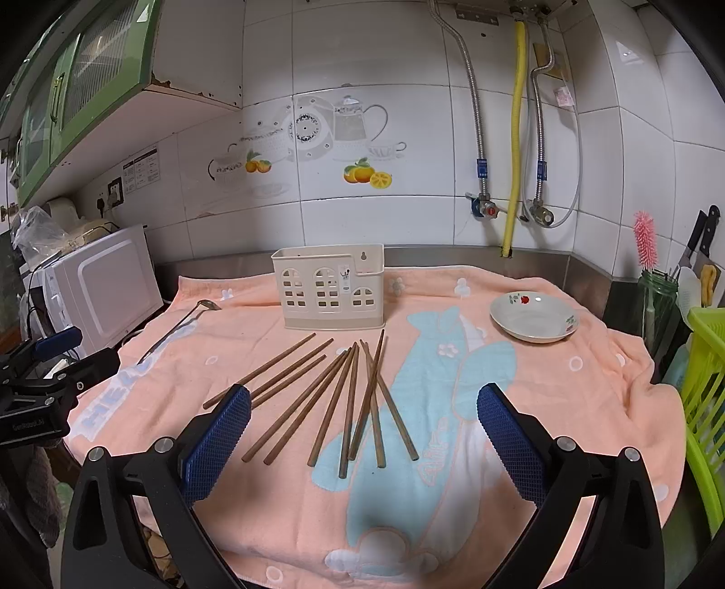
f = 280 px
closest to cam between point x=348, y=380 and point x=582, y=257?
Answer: point x=348, y=380
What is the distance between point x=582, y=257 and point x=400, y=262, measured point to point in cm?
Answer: Somewhere around 44.8 centimeters.
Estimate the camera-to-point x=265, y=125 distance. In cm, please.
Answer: Roughly 49.2 centimeters from the viewpoint.
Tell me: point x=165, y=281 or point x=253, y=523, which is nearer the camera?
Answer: Point x=253, y=523 is closer to the camera.
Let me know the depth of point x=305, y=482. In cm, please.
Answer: 24.2 centimeters.
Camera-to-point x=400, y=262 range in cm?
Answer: Depth: 58.9 centimeters.
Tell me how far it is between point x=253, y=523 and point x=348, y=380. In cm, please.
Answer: Just about 23.7 centimeters.
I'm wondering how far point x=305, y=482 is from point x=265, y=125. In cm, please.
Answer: Approximately 65.0 centimeters.
